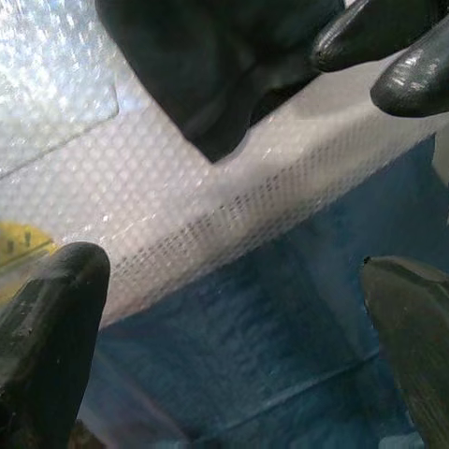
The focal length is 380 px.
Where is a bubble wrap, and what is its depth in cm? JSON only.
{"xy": [123, 184], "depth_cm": 26.5}
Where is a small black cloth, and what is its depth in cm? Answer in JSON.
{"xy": [219, 63], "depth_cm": 22.7}
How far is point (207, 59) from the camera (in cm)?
22.4
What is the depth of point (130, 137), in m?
0.252
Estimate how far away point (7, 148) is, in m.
0.229
